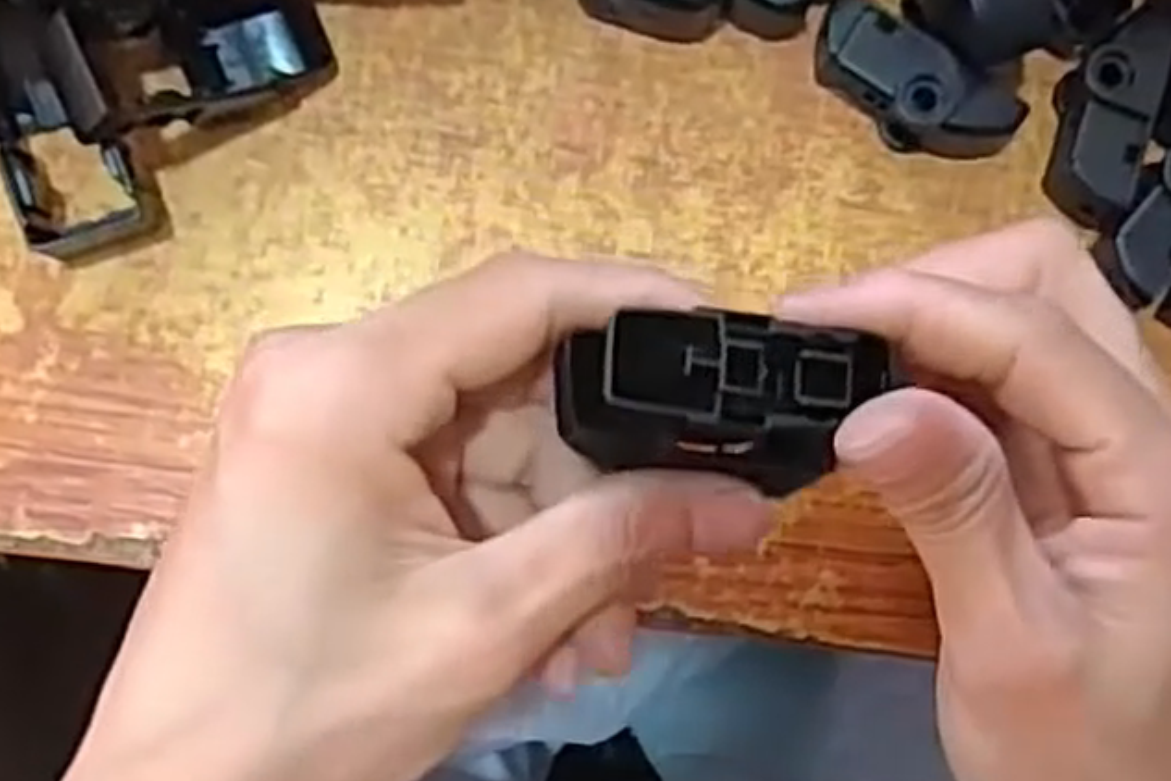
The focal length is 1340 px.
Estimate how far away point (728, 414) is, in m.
0.21
